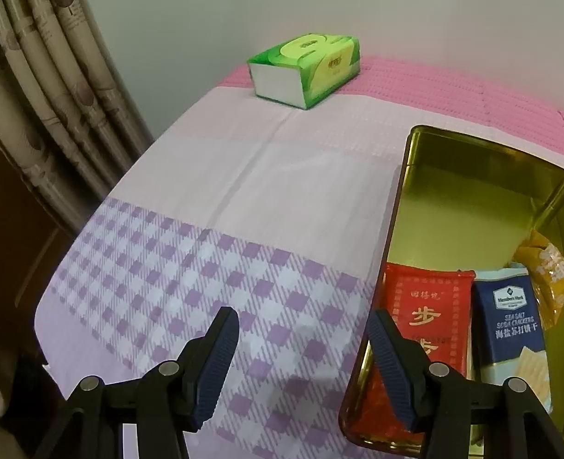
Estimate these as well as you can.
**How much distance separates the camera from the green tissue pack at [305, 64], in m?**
roughly 0.289 m

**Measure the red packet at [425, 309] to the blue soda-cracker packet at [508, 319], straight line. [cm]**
roughly 6.7 cm

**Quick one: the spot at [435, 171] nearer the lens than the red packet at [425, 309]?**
nope

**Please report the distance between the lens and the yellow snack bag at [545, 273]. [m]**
roughly 0.132 m

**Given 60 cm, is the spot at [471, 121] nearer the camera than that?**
yep

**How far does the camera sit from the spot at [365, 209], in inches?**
roughly 8.9 in

